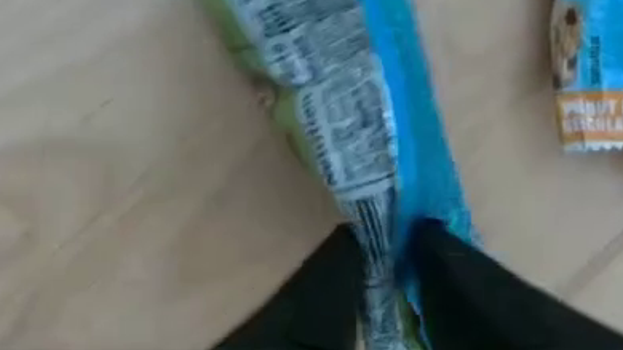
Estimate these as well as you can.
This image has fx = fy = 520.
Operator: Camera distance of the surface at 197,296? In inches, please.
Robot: 4.8 in.
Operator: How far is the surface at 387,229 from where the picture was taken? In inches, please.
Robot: 3.8 in.
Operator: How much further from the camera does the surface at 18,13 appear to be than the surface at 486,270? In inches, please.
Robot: 0.9 in.
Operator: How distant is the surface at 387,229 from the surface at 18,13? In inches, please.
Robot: 3.3 in.
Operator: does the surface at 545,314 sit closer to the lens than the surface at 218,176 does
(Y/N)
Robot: Y.
